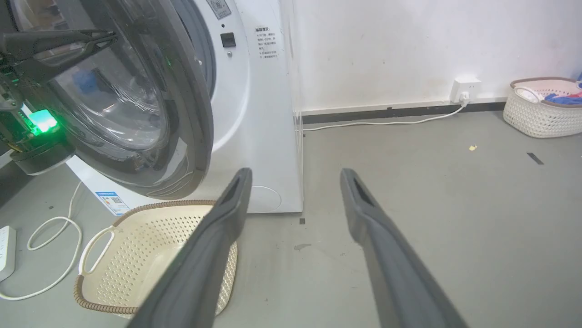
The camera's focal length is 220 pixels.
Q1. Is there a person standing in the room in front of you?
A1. No, nobody is visible.

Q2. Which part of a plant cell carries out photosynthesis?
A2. The chloroplast.

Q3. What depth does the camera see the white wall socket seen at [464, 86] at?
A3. Measured from the camera, the white wall socket seen at [464, 86] is 0.897m away.

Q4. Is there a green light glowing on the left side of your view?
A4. Yes, a green light is glowing on the left.

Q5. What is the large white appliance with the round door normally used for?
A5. It is normally used for washing clothes.

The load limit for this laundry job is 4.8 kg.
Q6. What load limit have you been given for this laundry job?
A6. The load limit is 4.8 kg.

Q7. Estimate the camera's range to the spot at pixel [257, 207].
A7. Looking through the camera, the spot at pixel [257, 207] is about 0.639m away.

